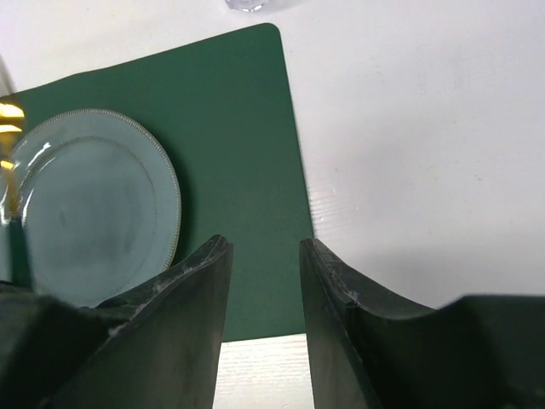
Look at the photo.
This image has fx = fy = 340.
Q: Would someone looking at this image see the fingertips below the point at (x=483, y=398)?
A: No.
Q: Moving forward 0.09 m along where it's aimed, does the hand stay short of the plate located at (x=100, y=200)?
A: Yes.
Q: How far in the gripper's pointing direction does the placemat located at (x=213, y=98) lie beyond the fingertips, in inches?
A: Approx. 8.4 in.
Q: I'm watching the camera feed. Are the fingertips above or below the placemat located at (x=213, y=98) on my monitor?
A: In the image, the fingertips are below the placemat located at (x=213, y=98).
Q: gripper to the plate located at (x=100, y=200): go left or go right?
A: Left, judging by the image.
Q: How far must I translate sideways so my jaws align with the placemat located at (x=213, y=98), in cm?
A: About 5.5 cm left.
